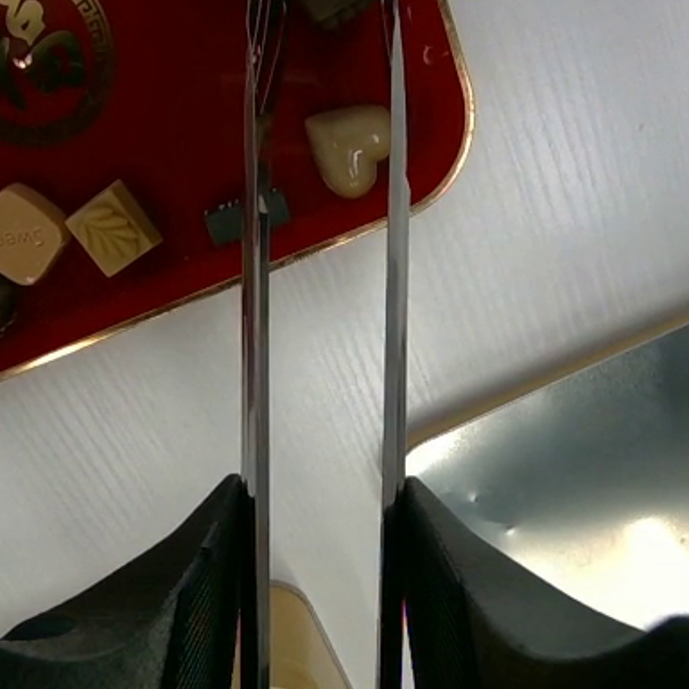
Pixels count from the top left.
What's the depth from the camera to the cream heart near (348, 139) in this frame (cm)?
I'd estimate 21.3 centimeters.
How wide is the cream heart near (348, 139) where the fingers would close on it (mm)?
23 millimeters wide.
